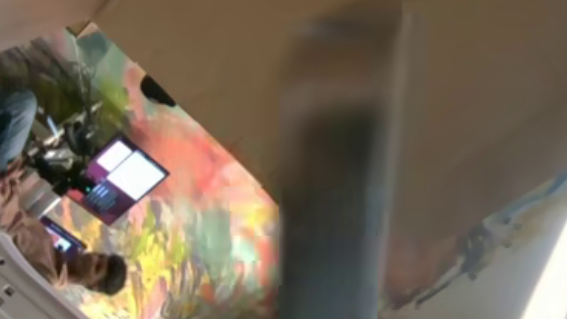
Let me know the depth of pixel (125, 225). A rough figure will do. About 278cm
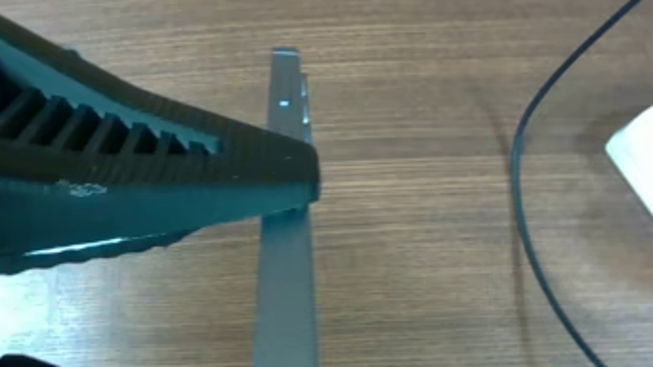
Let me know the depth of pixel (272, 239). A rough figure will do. About 10cm
